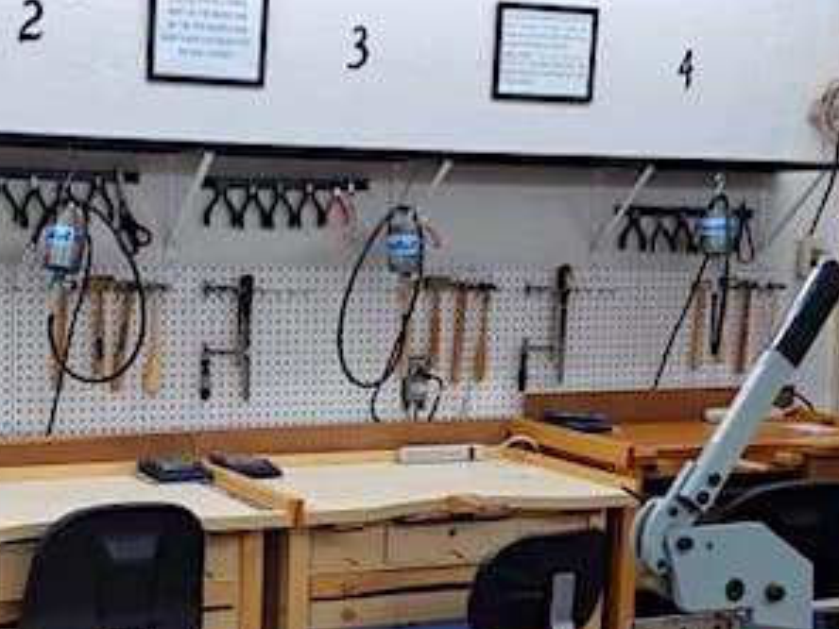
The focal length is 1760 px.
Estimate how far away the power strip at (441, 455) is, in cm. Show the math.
Edges: (396, 455), (475, 451)
Actual size ~ 19.4 cm
Apparent size = sqrt((475 - 396)**2 + (455 - 451)**2) = 79 px
Distance from the camera = focal length * actual size / apparent size = 1760 * 19.4 / 79 = 432.2 cm
